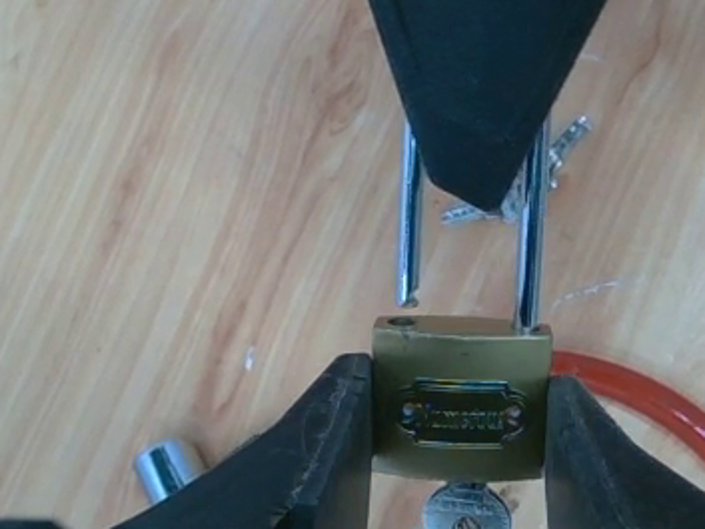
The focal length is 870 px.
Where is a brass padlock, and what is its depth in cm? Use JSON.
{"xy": [460, 368], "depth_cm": 14.0}
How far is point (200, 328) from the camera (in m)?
0.361
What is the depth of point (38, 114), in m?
0.403
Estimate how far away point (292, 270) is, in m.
0.354
